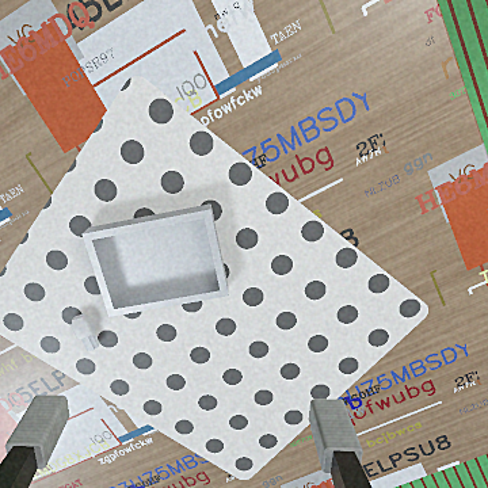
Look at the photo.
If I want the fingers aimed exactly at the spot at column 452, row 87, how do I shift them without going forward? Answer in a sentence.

The planar move that aligns the end effector with the spot at column 452, row 87 is 18.8 cm to the right and 9.8 cm up.

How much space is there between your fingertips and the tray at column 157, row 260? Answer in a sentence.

The tray at column 157, row 260 sits 24.3 cm from the gripper's fingertips.

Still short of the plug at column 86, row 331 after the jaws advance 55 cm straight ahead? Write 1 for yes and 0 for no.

0

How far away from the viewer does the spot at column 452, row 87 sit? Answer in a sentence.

The range from the camera to the spot at column 452, row 87 is 32.2 cm.

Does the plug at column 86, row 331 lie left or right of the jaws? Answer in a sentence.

With respect to the fingers, the plug at column 86, row 331 is located on the left.

